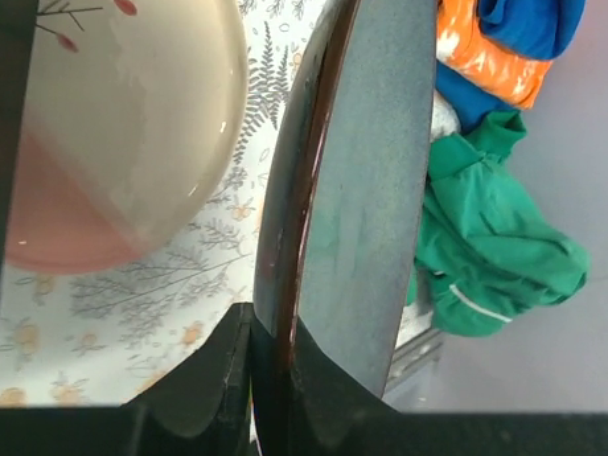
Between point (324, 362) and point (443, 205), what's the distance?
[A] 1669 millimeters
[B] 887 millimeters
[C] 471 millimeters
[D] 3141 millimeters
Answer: C
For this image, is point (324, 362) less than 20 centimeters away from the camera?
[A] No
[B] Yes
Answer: B
